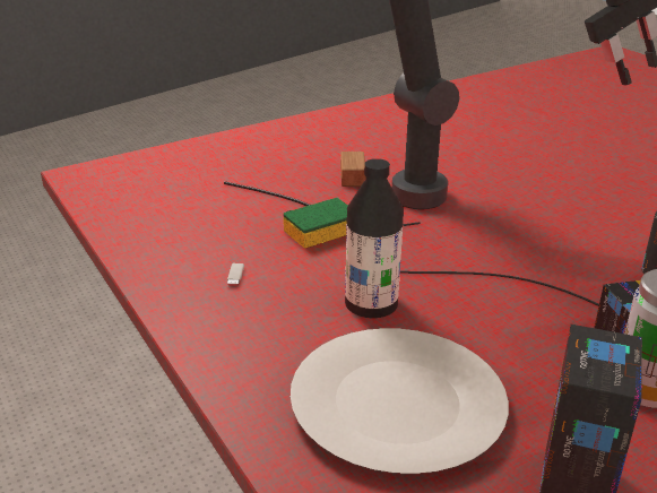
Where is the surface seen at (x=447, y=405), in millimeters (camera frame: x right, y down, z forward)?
(130, 174, 894)

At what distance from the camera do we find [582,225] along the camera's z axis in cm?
125.1

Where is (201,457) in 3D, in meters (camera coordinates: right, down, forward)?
(-0.332, 0.553, 2.108)

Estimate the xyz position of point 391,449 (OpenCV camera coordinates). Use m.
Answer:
(0.064, 0.207, 0.829)

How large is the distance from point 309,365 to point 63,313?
1.924m

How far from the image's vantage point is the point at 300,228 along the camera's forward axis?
1.178 metres

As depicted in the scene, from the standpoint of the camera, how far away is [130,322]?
2.614 meters

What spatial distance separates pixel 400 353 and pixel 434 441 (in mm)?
145

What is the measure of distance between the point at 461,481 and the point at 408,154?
599 millimetres

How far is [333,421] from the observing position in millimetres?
863

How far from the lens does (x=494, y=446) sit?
2.782 ft

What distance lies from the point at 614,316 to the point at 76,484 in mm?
1528

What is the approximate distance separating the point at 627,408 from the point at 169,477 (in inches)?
62.19

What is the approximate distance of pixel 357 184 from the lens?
1359 millimetres

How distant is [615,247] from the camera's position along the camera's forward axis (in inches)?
47.10

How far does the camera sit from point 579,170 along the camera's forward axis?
1418 mm

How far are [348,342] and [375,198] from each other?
0.175m

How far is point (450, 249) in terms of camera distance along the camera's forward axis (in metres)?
1.188
